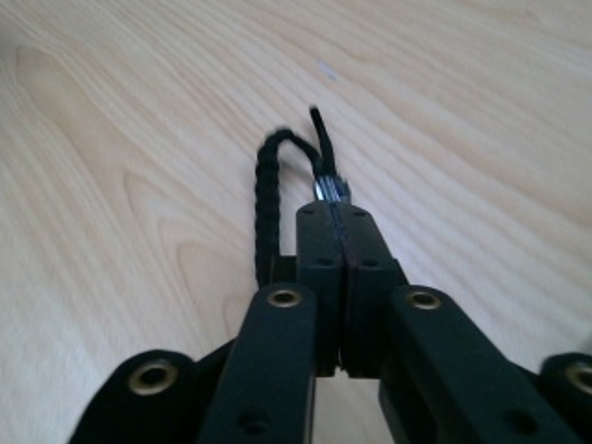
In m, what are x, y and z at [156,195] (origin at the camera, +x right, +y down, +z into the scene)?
(-0.058, -0.011, 0.167)

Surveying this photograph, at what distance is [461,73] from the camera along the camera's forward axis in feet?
0.651

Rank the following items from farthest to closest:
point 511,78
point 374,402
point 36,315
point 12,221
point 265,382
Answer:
point 511,78
point 12,221
point 36,315
point 374,402
point 265,382

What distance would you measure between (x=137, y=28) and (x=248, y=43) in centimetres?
6.8

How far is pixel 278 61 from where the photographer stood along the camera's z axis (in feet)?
0.686

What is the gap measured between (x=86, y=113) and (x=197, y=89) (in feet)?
0.180

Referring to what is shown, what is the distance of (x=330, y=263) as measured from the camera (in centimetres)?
7.9

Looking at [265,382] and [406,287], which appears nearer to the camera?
[265,382]

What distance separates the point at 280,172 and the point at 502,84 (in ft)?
0.387

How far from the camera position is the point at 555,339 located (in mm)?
128

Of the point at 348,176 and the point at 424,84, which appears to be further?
the point at 424,84

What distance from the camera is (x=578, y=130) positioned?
0.175m

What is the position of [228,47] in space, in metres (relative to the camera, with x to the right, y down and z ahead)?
(-0.037, -0.095, 0.218)

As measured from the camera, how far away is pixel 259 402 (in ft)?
0.165

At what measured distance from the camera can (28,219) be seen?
0.163 meters

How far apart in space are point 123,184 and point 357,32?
0.147m

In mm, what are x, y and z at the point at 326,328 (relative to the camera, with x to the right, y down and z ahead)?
(6, 21, 80)

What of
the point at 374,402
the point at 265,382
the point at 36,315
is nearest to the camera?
the point at 265,382

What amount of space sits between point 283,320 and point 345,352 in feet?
0.073

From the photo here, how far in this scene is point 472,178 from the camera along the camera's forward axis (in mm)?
164

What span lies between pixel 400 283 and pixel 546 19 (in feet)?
0.727

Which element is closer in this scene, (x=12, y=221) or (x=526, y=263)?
(x=526, y=263)

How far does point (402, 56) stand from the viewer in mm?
207
